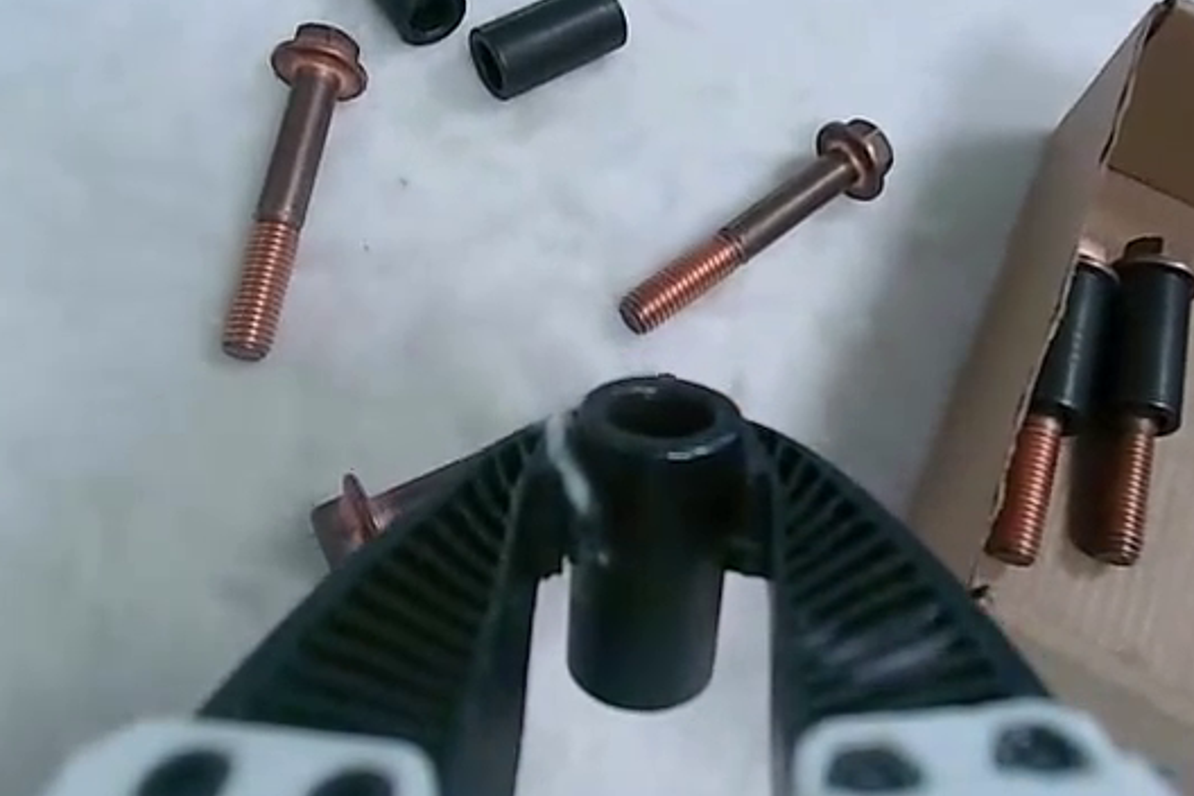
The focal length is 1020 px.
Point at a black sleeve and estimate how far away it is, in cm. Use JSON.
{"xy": [659, 573], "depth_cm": 12.0}
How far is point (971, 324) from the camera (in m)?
0.241
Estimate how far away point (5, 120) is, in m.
0.219
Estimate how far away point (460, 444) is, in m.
0.205
